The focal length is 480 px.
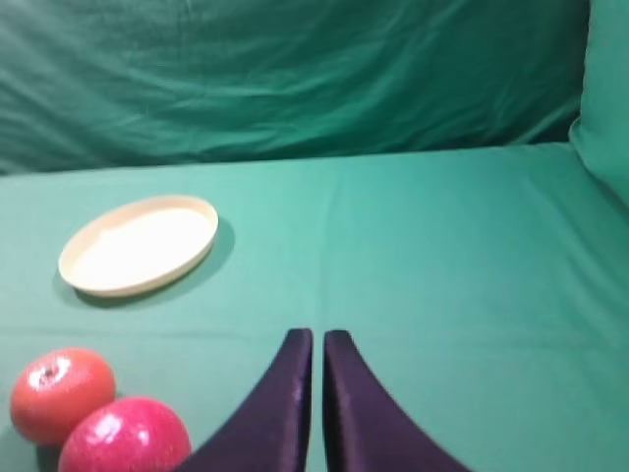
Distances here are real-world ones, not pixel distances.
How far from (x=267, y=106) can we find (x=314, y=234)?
265 millimetres

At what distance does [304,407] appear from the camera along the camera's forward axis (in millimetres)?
89

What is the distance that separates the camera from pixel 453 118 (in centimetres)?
69.3

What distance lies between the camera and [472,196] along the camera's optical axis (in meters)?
0.576

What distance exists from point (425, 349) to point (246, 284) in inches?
7.81

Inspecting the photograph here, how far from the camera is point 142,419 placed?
1.018 ft

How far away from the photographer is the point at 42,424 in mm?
355

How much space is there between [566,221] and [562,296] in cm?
11.4

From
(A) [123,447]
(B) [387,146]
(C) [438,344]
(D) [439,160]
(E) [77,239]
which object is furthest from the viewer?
(B) [387,146]

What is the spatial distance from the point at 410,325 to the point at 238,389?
15.7 centimetres

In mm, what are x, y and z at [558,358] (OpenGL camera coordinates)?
(190, -101, -379)

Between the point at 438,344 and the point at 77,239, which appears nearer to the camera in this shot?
the point at 438,344

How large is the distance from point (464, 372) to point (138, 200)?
517mm

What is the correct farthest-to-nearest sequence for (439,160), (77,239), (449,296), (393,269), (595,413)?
(439,160)
(77,239)
(393,269)
(449,296)
(595,413)

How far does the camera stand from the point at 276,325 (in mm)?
454

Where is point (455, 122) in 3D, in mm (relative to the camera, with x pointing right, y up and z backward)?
(203, 151, -695)

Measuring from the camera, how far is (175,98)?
75.7cm

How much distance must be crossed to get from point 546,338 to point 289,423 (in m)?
0.376

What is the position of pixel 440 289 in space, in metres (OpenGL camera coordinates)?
(0.120, -0.058, -0.458)

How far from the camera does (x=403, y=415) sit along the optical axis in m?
0.081

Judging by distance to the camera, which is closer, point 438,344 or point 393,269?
point 438,344

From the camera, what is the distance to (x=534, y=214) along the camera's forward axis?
20.76 inches

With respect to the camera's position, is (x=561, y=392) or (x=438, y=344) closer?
(x=561, y=392)
